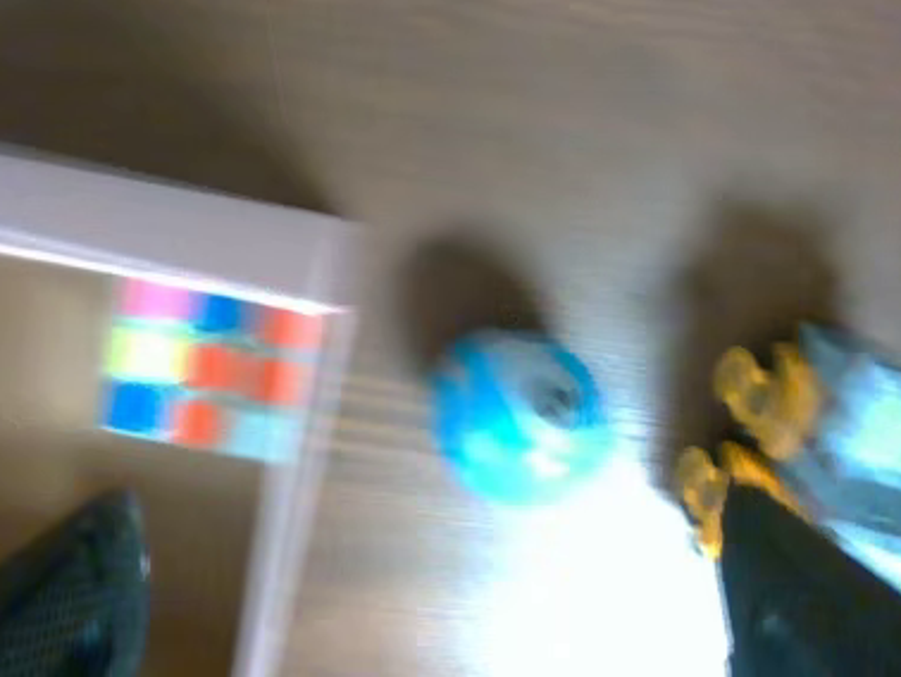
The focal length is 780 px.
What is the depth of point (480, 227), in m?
0.29
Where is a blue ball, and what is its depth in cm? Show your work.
Location: (520, 423)
Endpoints: (522, 332), (522, 501)
Size in pixels = 501 − 332 = 169 px
True size ≈ 5.5 cm
Distance = focal length × true size ÷ size in pixels = 780 × 5.5 ÷ 169 = 25.4 cm
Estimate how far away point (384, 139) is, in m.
0.28
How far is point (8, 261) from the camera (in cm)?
28.3
